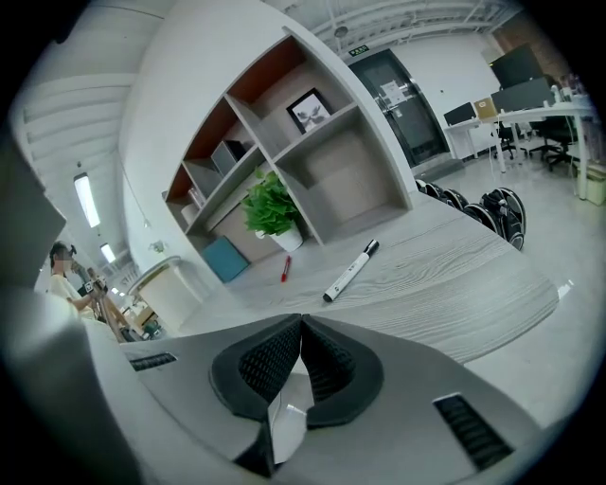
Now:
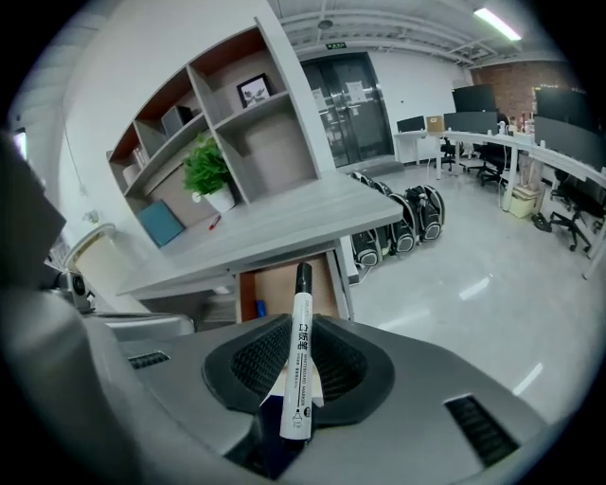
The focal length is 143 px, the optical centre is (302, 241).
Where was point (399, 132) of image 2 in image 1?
[448, 125]
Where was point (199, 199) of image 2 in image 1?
[263, 236]
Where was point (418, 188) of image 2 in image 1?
[496, 194]
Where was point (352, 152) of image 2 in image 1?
hidden
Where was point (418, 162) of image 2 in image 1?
[476, 155]
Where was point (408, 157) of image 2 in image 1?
[465, 151]
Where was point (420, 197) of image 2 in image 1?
[500, 204]
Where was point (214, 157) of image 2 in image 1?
[278, 195]
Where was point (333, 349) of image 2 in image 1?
on the gripper
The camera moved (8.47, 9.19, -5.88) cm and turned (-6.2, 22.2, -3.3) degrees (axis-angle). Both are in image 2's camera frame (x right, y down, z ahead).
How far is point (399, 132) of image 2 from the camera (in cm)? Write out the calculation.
In image 1: (448, 125)
Lens distortion: too large to triangulate
Depth: about 213.5 cm
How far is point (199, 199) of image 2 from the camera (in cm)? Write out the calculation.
In image 1: (263, 236)
Lens distortion: too large to triangulate
Depth: about 57.9 cm
